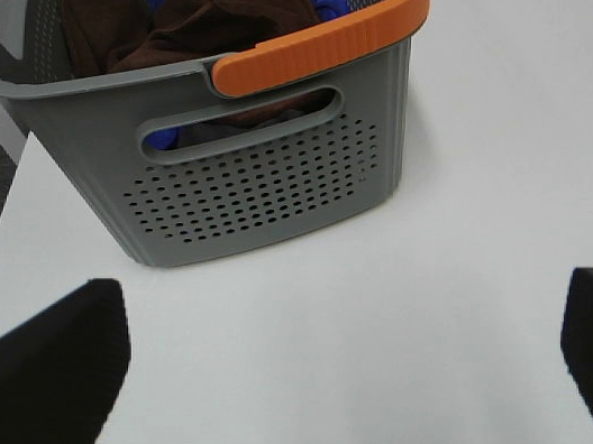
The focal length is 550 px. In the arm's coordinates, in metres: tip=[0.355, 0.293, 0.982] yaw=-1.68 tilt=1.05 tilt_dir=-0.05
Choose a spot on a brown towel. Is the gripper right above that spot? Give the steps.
Brown towel: pixel (216, 7)
Going straight down, the gripper lands: below the image
Error right in the image: about -0.113 m
Error up in the image: about 0.336 m
Image right, in the arm's axes = (cos(yaw), sin(yaw)) = (cos(-1.68), sin(-1.68)) = (-0.109, -0.994)
Image up, in the arm's axes = (-sin(yaw), cos(yaw)) = (0.994, -0.109)
Move = error right * image right + error up * image up = -0.113 * (-0.109, -0.994) + 0.336 * (0.994, -0.109) = (0.346, 0.076) m
New position = tip + move = (0.355, 0.293) + (0.346, 0.076) = (0.701, 0.369) m
Length of the move = sqrt(0.346^2 + 0.076^2) = 0.354 m
Lined up (within 0.02 m)? 0.354 >= 0.02, so no
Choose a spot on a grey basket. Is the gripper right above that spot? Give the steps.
Grey basket: pixel (267, 186)
Going straight down, the gripper lands: below the image
Error right in the image: about -0.064 m
Error up in the image: about 0.176 m
Image right, in the arm's axes = (cos(yaw), sin(yaw)) = (cos(-1.68), sin(-1.68)) = (-0.109, -0.994)
Image up, in the arm's axes = (-sin(yaw), cos(yaw)) = (0.994, -0.109)
Move = error right * image right + error up * image up = -0.064 * (-0.109, -0.994) + 0.176 * (0.994, -0.109) = (0.182, 0.044) m
New position = tip + move = (0.355, 0.293) + (0.182, 0.044) = (0.537, 0.337) m
Length of the move = sqrt(0.182^2 + 0.044^2) = 0.187 m
Lined up (within 0.02 m)? 0.187 >= 0.02, so no
